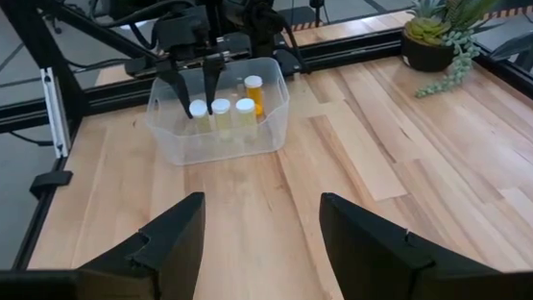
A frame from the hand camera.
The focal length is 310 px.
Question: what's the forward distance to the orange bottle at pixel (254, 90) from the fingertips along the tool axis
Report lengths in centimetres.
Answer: 38.5 cm

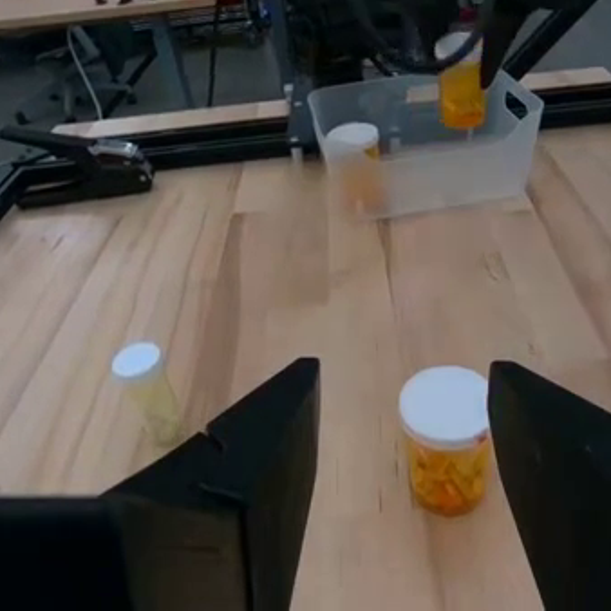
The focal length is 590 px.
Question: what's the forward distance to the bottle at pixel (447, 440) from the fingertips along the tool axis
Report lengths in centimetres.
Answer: 12.0 cm

